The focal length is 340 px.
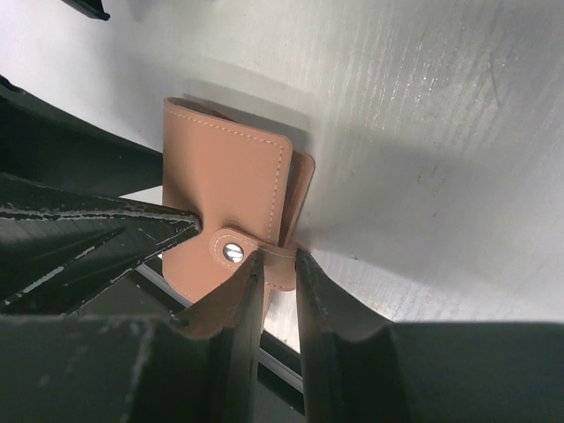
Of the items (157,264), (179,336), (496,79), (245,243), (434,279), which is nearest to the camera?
(179,336)

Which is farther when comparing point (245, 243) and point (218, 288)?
point (245, 243)

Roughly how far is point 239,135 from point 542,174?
10.2 centimetres

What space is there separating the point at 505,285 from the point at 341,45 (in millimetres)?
99

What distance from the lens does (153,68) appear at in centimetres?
17.7

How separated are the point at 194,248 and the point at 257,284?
0.235 ft

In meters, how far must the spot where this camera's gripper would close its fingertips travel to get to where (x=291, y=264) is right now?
0.006

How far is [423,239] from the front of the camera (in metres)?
0.12

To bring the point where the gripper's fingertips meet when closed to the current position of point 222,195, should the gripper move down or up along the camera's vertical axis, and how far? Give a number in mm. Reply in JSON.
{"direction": "up", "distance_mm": 27}

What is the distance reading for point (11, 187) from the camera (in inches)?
4.33

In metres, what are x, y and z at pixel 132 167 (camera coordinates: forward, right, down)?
(0.173, -0.076, -0.024)

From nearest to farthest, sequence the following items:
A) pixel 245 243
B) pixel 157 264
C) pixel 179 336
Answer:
pixel 179 336
pixel 245 243
pixel 157 264

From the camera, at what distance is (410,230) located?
12.7 cm

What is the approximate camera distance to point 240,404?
0.07 meters

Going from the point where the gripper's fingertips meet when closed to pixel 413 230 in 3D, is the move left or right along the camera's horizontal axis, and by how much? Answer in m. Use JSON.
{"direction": "right", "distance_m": 0.049}

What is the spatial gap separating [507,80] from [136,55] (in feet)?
0.56

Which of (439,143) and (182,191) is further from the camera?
(182,191)

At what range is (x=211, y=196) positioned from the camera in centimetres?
15.5

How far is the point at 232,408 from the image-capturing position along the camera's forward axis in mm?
64

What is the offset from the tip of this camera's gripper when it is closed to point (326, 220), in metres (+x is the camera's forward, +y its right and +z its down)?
(-0.003, 0.020, -0.016)

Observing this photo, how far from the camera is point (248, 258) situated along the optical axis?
127 millimetres

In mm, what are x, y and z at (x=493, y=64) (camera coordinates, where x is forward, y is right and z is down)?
(97, 60, -43)

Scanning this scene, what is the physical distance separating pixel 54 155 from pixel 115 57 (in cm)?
7.5

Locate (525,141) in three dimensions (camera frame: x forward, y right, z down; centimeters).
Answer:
(9.8, 7.0, -2.2)

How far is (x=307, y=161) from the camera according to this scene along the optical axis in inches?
5.48

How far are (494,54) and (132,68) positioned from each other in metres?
0.17
